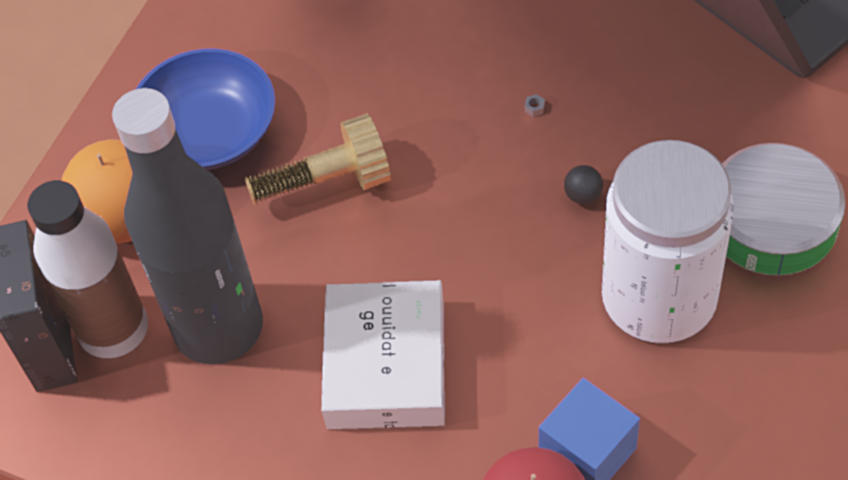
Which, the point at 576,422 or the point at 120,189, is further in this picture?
the point at 120,189

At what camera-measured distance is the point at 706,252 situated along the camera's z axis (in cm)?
92.3

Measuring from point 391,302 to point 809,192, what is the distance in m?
0.276

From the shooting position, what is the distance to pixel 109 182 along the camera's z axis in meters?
1.030

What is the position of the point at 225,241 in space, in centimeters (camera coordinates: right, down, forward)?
(-11.5, 0.1, 93.1)

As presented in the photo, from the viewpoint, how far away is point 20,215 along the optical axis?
3.596 feet

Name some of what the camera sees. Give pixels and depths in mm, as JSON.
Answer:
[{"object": "bottle", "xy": [185, 236], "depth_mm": 903}, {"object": "can", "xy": [782, 208], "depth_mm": 1017}]

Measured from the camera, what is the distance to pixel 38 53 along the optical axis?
2320mm

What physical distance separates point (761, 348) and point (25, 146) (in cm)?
146.1

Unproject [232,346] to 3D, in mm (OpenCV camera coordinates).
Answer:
(-121, 67, 1012)

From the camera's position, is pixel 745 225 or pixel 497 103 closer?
pixel 745 225

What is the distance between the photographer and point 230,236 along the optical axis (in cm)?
93.6

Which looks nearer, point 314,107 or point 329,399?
point 329,399

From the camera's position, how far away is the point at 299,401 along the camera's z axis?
1.007 meters

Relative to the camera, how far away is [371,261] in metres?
1.058

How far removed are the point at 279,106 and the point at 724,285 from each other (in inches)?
13.21

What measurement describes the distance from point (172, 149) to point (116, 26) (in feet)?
5.025

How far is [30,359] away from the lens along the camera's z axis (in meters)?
0.987
